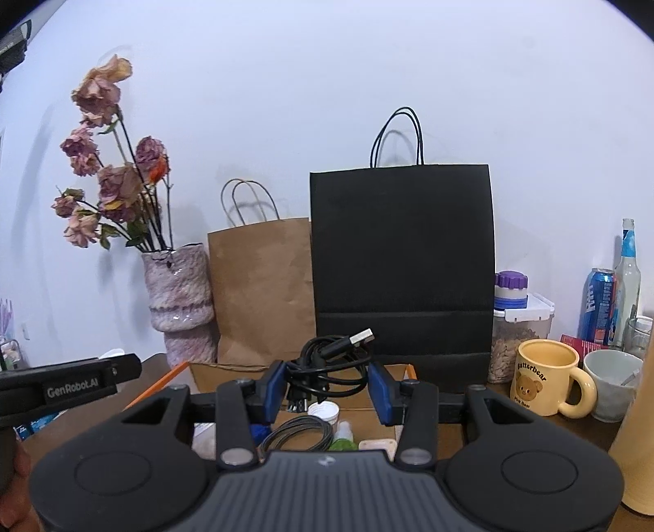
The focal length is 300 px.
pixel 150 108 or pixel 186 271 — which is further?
pixel 150 108

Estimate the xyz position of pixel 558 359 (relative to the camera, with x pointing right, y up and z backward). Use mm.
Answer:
(334, -93, -340)

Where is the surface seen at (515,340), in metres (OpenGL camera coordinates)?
(0.278, -0.066, -0.388)

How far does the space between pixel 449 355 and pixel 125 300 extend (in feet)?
2.503

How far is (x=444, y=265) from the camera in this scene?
38.2 cm

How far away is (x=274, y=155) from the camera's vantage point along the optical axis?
0.508m

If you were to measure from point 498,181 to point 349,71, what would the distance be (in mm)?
329

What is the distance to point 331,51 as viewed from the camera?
433 mm

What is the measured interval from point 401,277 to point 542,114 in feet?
1.399

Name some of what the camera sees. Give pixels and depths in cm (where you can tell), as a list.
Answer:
- food container (521, 332): 38.2 cm
- tan jug (637, 441)
- small white jar (323, 411): 37.6 cm
- coiled black USB cable (327, 364)
- yellow mug (548, 378): 29.8 cm
- can (599, 307)

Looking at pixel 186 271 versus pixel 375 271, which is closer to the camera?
pixel 375 271

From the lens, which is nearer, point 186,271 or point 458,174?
point 458,174

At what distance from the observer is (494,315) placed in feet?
1.256

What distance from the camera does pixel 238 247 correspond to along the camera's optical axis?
509mm

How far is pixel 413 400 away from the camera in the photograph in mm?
84

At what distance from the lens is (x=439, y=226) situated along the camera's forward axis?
37.3 centimetres

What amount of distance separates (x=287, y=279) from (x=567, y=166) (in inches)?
21.85

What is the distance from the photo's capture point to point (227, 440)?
62 mm
